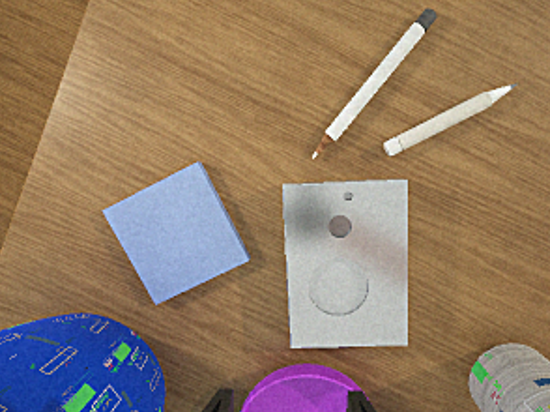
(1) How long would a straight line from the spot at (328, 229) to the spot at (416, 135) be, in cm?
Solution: 9.3 centimeters
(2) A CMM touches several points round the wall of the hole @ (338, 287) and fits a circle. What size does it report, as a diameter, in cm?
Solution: 4.5 centimeters
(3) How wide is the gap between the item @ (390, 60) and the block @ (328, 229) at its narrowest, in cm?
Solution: 1.8 centimeters
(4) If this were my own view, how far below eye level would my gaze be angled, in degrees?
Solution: 81 degrees
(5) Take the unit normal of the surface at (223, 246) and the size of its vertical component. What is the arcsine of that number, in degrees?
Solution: 90 degrees
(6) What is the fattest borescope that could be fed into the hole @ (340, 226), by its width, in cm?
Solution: 1.7 centimeters
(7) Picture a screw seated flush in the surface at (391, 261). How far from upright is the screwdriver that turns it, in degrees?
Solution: 0 degrees
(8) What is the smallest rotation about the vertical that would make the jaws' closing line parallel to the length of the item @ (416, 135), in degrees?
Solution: 28 degrees
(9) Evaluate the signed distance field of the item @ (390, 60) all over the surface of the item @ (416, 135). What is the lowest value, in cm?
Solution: 2.9 centimeters
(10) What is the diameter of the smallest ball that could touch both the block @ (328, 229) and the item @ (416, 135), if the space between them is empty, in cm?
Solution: 1.7 centimeters
